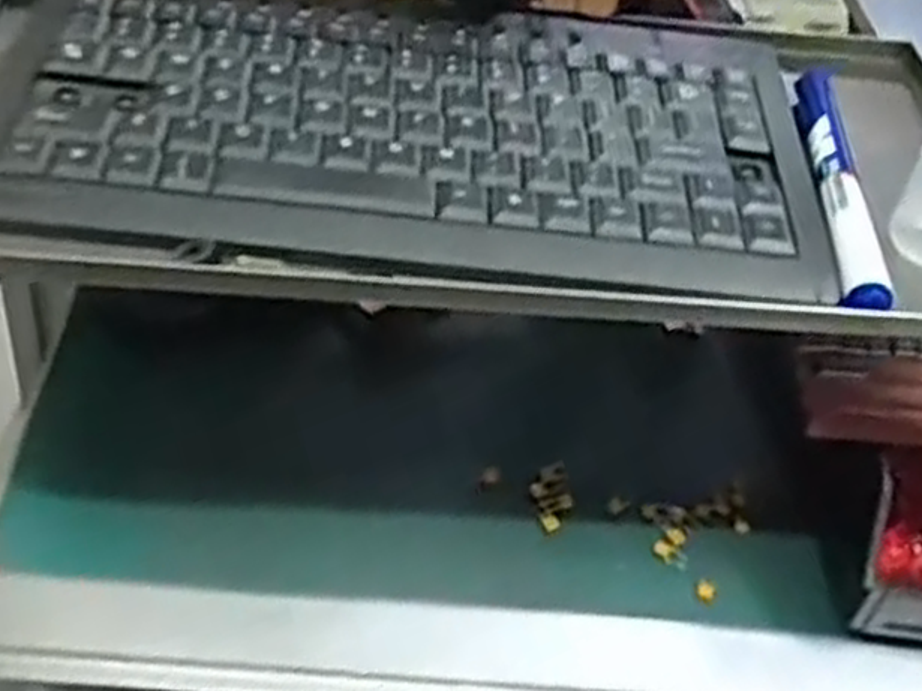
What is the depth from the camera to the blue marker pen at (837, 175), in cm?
43.9
